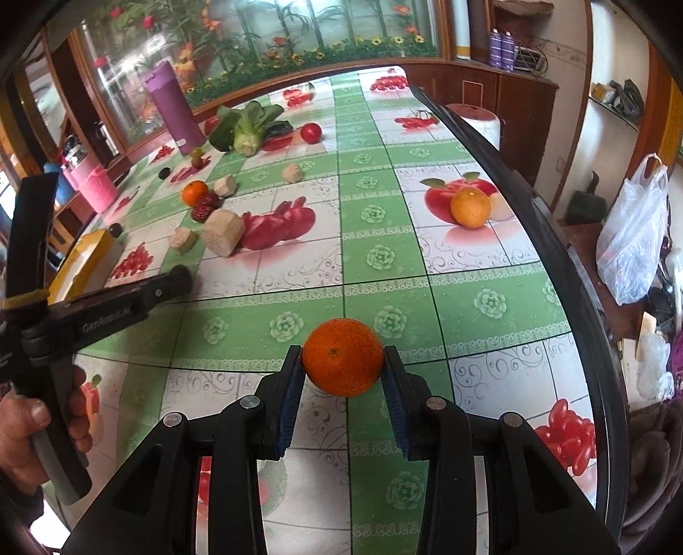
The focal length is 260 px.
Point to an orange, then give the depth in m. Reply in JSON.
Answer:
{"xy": [344, 357], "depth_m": 0.102}

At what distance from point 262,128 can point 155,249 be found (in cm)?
24.1

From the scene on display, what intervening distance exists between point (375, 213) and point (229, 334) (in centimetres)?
15.1

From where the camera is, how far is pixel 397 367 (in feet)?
0.324

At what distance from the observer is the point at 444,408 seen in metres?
0.073

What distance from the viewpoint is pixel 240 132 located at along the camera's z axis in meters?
0.323

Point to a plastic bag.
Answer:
[632, 239]

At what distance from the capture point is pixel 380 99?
15.78 inches

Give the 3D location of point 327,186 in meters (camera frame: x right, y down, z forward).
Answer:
(-0.012, -0.099, 0.251)

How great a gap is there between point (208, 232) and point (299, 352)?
150 millimetres

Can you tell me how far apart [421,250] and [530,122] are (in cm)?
142.5

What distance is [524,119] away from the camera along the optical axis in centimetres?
88.4

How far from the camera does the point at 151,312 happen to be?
0.655 feet

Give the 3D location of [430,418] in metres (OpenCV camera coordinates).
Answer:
(0.028, 0.042, 0.071)

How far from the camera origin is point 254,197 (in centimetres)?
26.8

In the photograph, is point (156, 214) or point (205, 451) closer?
point (205, 451)

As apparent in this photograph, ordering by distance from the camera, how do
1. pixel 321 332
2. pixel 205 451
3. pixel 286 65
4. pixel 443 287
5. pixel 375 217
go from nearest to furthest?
pixel 205 451
pixel 321 332
pixel 443 287
pixel 375 217
pixel 286 65

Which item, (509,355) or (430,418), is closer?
(430,418)

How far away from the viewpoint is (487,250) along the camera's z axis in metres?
0.173
